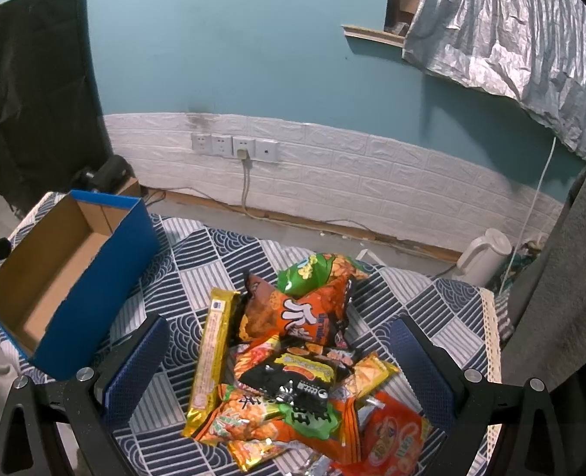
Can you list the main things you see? Snack packets, open box, patterned cloth, wall sockets, cable, gripper jaws
which of the blue-and-white patterned cloth at pixel (188, 275) and the white kettle at pixel (482, 254) does the camera see from farther away The white kettle, it's more distant.
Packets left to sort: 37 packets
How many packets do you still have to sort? I still have 37 packets to sort.
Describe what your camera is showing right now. A pile of colourful snack packets lies on a blue-and-white patterned cloth next to an open blue box, with your gripper jaws in the foreground and a blue and white wall behind.
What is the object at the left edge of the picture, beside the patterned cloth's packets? It is an open box with blue sides and a brown inside.
Which one is deeper in the image, the long yellow bar at pixel (212, 362) or the black packet at pixel (292, 375)? The long yellow bar is more distant.
